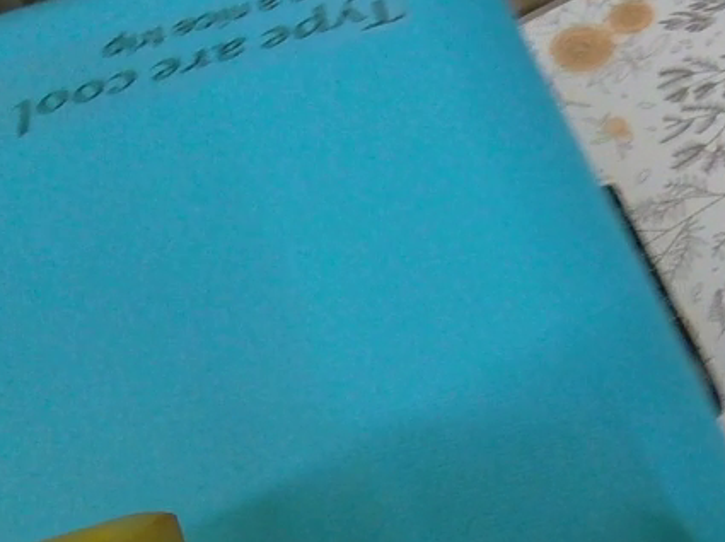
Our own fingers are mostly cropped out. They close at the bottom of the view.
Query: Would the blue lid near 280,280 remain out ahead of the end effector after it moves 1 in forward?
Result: Yes.
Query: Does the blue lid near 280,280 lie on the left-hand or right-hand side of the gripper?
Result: Left.
